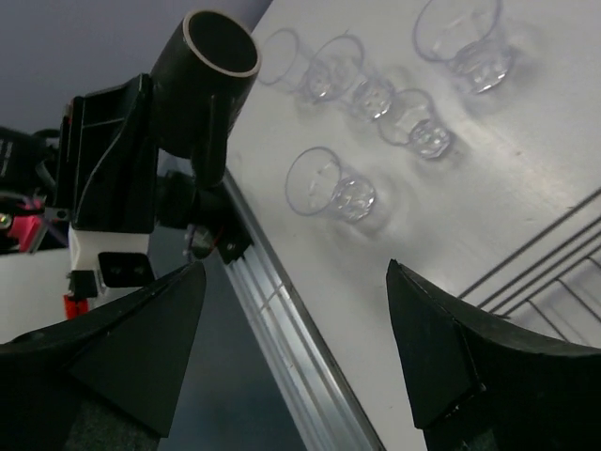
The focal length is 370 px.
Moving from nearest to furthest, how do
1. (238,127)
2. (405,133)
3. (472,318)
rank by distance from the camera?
(472,318), (405,133), (238,127)

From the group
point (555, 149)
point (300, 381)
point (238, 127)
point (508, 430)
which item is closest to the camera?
point (508, 430)

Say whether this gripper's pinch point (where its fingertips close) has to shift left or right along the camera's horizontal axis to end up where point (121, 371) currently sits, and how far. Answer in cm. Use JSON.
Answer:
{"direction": "left", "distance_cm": 3.8}

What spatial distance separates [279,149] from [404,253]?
0.938 ft

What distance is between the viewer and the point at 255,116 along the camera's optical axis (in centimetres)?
67.2

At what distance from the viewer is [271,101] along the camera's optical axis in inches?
25.58

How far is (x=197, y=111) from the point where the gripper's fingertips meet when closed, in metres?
0.13

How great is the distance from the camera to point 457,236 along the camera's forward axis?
404 millimetres

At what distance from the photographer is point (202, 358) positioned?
644 mm

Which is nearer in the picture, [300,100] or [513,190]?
[513,190]

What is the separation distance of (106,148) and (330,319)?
33.7cm

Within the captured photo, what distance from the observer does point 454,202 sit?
41.3 centimetres

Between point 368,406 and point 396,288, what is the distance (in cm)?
36.2

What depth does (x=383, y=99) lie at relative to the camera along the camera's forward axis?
0.50m

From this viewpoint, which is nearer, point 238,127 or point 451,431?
point 451,431

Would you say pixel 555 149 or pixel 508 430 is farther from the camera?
pixel 555 149

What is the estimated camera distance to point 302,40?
0.62m

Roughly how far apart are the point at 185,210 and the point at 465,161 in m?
0.40

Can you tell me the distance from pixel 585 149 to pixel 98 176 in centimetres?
42.0

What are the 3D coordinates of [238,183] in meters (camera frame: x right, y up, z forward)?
(-0.127, 0.073, 0.671)

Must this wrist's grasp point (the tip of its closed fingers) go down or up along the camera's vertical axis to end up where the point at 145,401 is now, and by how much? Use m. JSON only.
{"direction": "down", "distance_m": 0.028}

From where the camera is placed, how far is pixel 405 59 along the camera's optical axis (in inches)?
19.13

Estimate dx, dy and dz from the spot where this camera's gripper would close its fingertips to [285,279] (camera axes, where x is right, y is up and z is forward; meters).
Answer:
(-0.029, -0.065, 0.409)

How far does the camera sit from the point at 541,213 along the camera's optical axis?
356 mm

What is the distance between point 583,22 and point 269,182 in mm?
442

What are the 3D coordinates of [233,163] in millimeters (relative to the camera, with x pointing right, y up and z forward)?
(-140, 112, 692)

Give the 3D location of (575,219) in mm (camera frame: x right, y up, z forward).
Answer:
(248, 4, 338)
